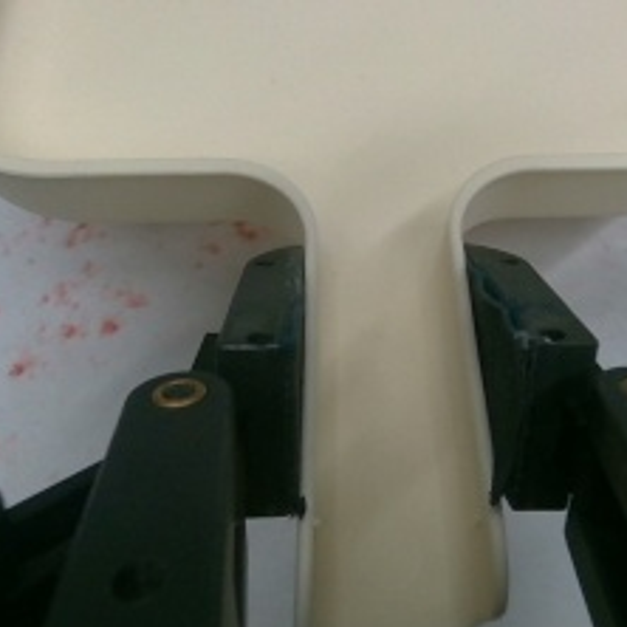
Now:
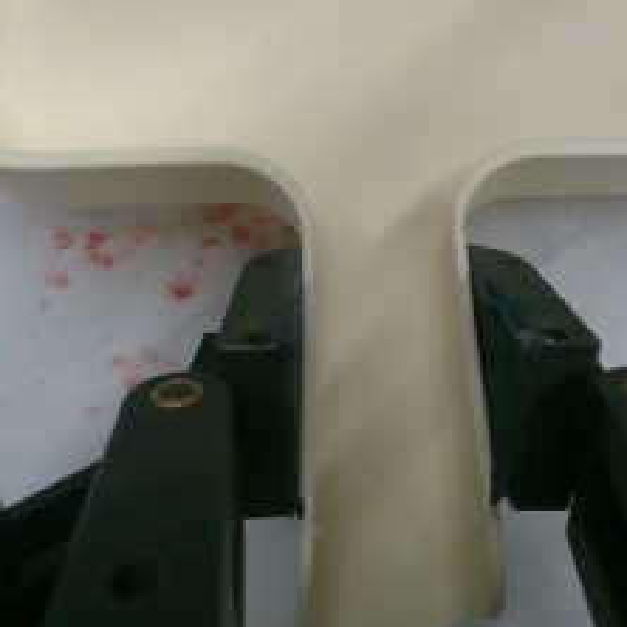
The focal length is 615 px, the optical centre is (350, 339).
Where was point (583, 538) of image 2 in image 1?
on the gripper
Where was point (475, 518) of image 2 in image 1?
on the gripper
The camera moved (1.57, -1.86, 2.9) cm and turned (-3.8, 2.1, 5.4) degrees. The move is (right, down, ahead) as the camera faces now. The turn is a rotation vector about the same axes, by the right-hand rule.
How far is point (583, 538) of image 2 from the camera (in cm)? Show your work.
In image 1: it moves with the camera, so can't triangulate
Depth ≈ 7.2 cm
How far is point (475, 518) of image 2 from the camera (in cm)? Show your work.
In image 1: it moves with the camera, so can't triangulate
Depth ≈ 9.5 cm
